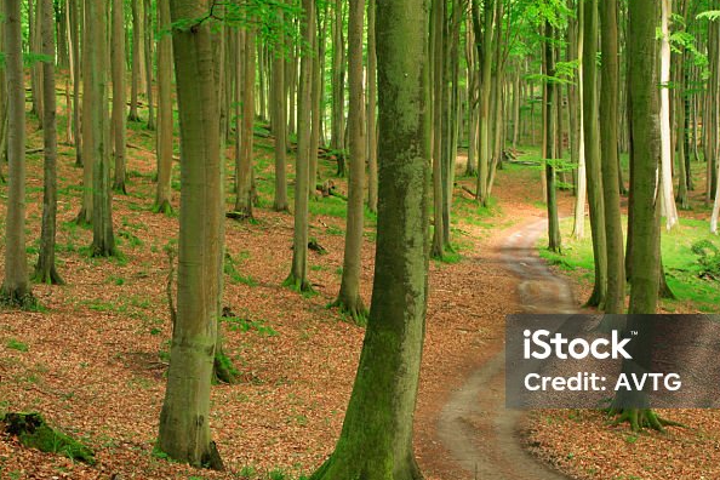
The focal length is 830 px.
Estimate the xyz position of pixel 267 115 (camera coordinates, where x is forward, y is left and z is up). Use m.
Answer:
(48.42, 5.37, 7.23)

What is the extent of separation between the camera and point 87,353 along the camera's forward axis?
12749mm

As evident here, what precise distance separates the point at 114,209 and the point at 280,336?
9634mm

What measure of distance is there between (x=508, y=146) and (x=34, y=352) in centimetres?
5069

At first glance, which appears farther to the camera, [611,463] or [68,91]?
[68,91]

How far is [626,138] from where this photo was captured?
55.2m

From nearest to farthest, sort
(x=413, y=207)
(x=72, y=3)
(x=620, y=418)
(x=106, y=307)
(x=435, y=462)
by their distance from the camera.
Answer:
(x=413, y=207) < (x=435, y=462) < (x=620, y=418) < (x=106, y=307) < (x=72, y=3)

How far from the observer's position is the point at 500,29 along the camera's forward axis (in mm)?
32815

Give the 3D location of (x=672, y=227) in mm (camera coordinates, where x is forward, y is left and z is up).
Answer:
(33819, -12837, 525)

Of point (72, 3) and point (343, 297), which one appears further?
point (72, 3)

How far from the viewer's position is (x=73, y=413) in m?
9.76

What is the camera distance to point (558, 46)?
3108 centimetres

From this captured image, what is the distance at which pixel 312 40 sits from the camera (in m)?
21.4

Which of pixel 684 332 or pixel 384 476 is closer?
pixel 384 476

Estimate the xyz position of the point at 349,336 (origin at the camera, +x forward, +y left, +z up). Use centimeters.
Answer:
(1690, 20, -195)

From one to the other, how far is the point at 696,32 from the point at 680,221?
1680cm

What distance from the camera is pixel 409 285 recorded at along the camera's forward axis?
7.50 meters

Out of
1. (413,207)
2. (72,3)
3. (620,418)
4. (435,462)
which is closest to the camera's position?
(413,207)

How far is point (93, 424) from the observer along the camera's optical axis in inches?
369

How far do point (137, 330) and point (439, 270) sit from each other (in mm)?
11866

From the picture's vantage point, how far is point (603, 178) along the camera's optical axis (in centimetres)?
1608

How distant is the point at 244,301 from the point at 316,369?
3897 millimetres

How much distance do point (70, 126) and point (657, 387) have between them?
23518mm
